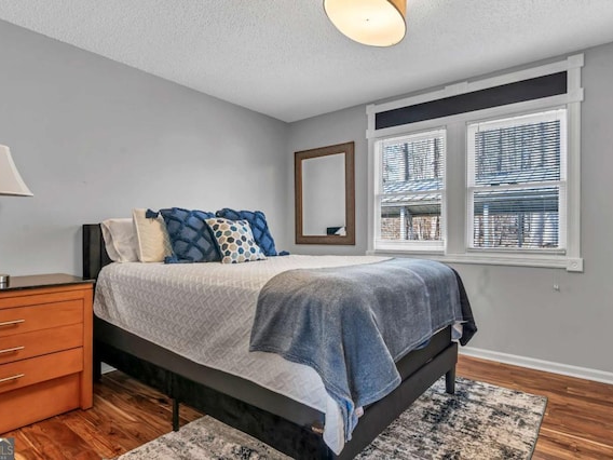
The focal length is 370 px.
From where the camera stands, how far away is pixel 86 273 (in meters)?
2.70

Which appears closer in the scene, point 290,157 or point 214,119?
point 214,119

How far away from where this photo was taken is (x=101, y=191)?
290cm

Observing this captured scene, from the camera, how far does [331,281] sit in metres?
1.50

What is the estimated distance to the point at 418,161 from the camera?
12.4ft

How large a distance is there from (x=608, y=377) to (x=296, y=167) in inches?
138

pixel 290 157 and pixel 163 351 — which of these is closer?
pixel 163 351

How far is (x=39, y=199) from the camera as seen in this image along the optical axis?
2.54 meters

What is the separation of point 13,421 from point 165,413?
0.78m

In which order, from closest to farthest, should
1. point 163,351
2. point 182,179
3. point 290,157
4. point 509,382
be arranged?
1. point 163,351
2. point 509,382
3. point 182,179
4. point 290,157

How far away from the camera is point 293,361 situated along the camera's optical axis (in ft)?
4.69

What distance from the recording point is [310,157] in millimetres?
4532

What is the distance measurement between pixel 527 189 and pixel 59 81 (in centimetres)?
376

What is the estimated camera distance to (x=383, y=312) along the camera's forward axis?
159cm

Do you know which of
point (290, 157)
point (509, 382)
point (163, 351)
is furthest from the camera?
point (290, 157)

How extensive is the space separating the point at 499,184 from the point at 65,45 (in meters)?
3.64

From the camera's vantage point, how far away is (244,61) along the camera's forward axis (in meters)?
3.01

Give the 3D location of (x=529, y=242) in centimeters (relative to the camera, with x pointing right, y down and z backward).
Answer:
(185, 10, -318)

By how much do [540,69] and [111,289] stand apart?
3.66 meters

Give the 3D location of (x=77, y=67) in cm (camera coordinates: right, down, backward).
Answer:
(-173, -123, -275)

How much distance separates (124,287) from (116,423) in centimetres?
78

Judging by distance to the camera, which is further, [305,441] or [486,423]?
[486,423]

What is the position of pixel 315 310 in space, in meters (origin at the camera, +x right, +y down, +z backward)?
(0.03, 0.30, -1.41)
